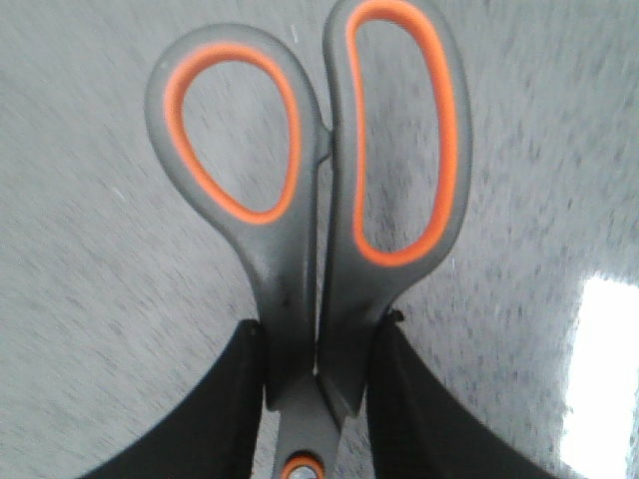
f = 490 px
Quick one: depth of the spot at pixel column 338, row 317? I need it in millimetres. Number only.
112
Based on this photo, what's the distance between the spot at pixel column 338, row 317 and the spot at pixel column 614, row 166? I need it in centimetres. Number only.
17.1
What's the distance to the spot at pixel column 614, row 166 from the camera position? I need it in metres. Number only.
0.219
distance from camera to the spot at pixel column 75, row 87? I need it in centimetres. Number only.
31.4
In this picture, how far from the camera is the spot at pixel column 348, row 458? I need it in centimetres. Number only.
22.9
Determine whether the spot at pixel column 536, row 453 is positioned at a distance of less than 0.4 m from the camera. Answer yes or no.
yes
